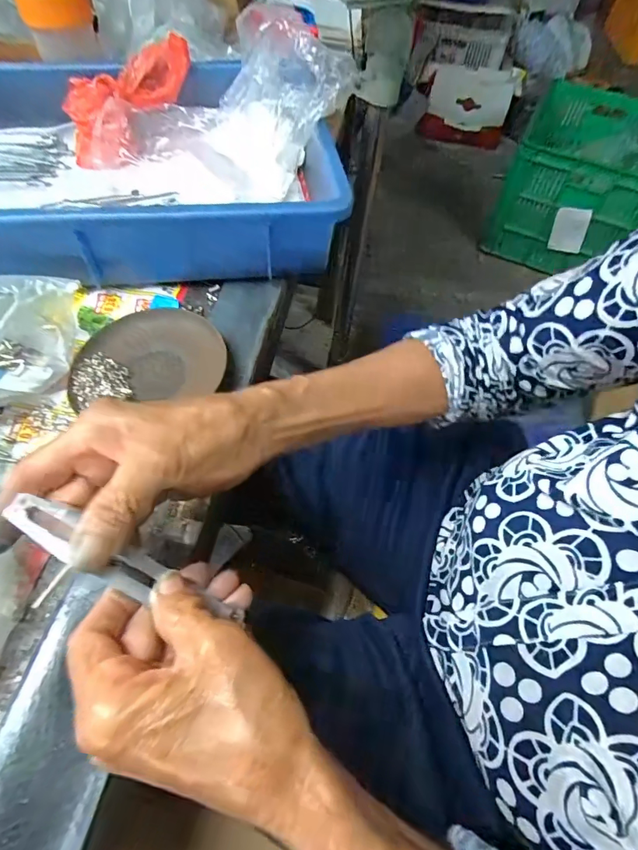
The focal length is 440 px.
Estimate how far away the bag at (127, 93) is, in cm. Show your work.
Opposite edges: (65, 113), (190, 56)
True span: about 14.6 cm
Apparent span = sqrt((190 - 65)^2 + (113 - 56)^2) = 137 px
Depth = focal length * true span / apparent span = 440 * 14.6 / 137 = 46.9 cm
